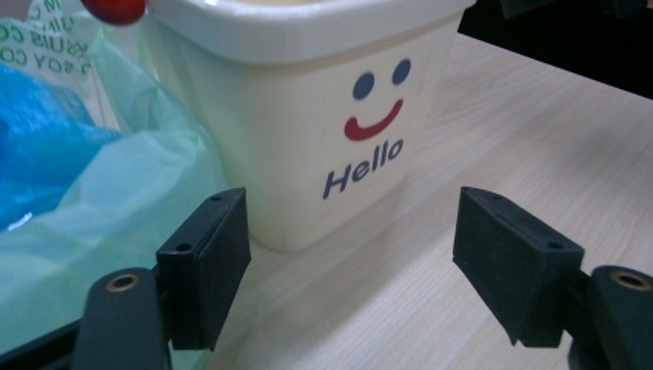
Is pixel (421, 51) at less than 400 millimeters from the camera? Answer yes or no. Yes.
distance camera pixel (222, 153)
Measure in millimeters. Pixel (222, 153) sits about 179 millimeters away.
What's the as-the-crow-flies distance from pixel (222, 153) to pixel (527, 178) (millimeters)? About 253 millimeters apart.
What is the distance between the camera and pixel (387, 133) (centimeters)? About 20.6 centimeters from the camera.
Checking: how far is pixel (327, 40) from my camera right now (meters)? About 0.122 meters from the camera.
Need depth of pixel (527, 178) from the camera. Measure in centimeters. 28.6 centimeters.
